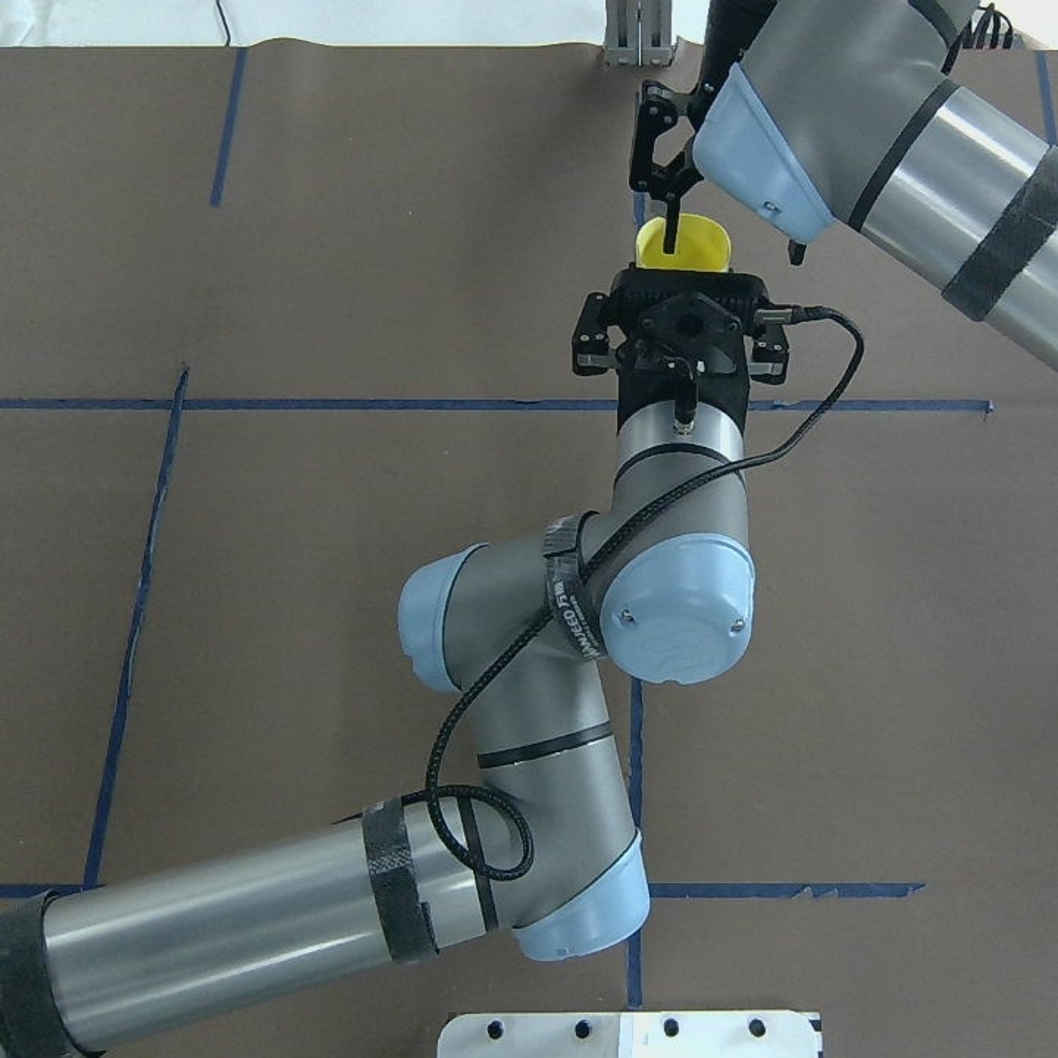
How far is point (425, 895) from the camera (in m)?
0.508
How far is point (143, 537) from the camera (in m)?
0.853
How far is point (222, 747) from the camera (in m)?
0.790
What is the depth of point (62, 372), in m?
0.903
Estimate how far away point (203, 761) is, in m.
0.788
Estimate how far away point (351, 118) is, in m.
1.010
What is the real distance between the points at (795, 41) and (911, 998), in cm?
63.0
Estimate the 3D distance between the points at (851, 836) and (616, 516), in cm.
37.2
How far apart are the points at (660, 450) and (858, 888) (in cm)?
39.7
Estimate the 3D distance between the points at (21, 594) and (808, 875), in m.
0.662
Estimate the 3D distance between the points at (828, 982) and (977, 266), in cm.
52.8
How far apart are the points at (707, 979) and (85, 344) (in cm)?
75.4
